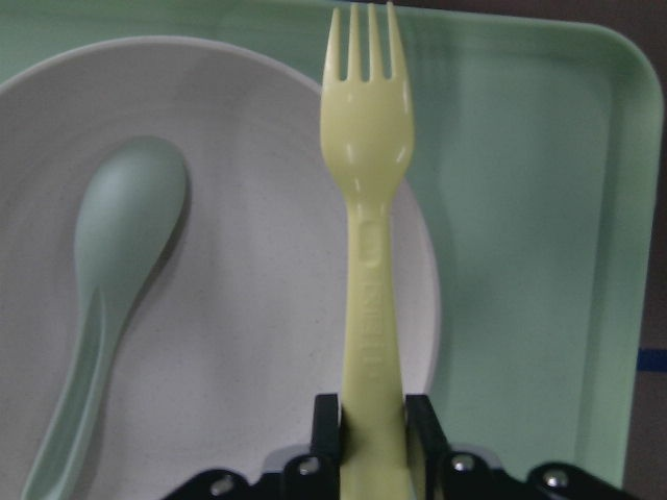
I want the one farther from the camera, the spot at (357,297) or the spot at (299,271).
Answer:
the spot at (299,271)
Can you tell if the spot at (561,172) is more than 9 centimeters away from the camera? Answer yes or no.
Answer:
yes
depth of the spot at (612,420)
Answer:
20.2 centimeters
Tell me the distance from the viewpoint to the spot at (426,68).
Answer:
19.5 centimeters
